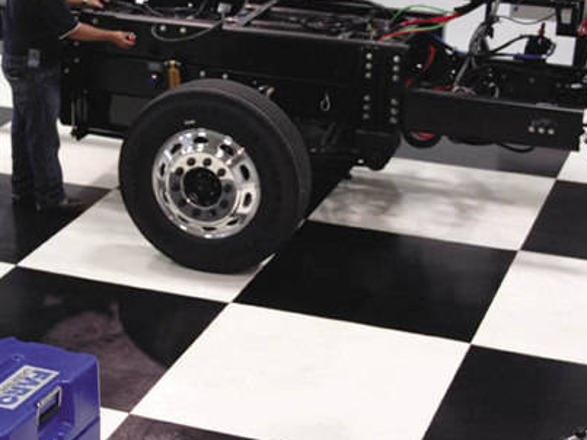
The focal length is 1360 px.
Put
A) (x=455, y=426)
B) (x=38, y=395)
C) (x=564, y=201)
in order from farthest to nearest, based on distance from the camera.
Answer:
(x=564, y=201)
(x=455, y=426)
(x=38, y=395)

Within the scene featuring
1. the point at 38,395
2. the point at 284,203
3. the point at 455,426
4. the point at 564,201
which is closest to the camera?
the point at 38,395

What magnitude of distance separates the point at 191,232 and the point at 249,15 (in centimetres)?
106

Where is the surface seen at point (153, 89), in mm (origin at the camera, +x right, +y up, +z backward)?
(-622, 581, -6024)

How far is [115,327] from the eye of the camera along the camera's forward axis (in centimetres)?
521

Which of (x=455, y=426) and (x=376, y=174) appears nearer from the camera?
(x=455, y=426)

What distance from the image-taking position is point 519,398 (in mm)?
4826

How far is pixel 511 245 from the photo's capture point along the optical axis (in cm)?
614

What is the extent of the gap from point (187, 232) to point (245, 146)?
476mm

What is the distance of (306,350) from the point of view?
16.7 feet

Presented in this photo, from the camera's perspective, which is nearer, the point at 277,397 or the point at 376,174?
the point at 277,397

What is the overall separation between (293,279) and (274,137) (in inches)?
25.6

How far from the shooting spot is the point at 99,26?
19.8ft

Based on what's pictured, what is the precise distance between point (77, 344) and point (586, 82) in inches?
90.9

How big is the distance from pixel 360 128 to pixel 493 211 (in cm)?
104

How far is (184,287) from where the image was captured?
556cm

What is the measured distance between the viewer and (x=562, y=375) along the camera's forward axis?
5010mm

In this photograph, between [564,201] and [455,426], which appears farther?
[564,201]

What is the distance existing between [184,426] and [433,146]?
3.15 m

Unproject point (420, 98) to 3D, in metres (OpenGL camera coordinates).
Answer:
(0.52, 0.50, -5.62)

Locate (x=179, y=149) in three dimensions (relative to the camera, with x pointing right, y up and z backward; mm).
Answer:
(-466, 290, -5570)

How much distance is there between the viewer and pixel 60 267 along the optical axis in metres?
5.71

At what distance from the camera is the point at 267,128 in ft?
17.6
